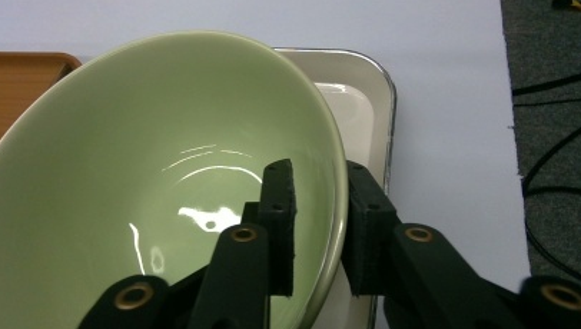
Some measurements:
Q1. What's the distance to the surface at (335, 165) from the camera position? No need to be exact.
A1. approximately 72 mm

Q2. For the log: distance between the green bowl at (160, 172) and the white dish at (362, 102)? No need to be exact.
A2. approximately 104 mm

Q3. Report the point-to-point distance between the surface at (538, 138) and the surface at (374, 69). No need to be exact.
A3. approximately 873 mm

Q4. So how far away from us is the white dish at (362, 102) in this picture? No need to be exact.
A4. approximately 162 mm

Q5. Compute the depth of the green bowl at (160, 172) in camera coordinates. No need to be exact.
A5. approximately 136 mm

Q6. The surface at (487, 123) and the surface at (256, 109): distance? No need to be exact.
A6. approximately 112 mm

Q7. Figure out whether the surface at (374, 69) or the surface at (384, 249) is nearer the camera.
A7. the surface at (384, 249)

